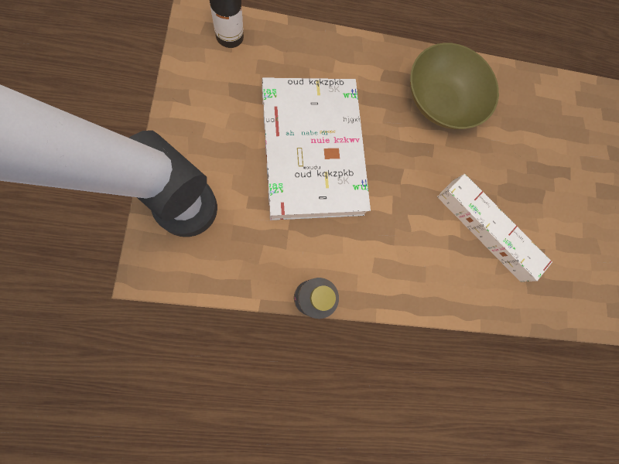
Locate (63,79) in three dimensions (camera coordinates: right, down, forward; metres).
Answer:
(-0.883, -0.547, 1.224)

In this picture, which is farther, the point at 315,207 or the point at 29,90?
the point at 29,90

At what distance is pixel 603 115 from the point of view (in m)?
0.662

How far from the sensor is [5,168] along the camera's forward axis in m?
0.181

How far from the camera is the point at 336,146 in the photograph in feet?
1.759

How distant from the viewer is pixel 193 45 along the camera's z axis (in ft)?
1.868

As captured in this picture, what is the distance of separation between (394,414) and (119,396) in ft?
2.944

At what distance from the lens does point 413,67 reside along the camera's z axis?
564 mm

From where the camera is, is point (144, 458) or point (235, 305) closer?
point (235, 305)

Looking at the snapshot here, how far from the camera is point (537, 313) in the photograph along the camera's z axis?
1.861 feet

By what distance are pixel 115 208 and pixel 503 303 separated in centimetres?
117.1

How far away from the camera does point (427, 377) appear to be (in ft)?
3.973

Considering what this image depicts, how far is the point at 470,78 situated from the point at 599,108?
283 mm

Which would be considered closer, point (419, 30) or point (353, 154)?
point (353, 154)

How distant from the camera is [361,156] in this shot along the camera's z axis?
0.539 meters

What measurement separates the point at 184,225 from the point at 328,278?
0.742ft

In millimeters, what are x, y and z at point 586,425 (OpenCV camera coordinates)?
(1023, 714, 1259)
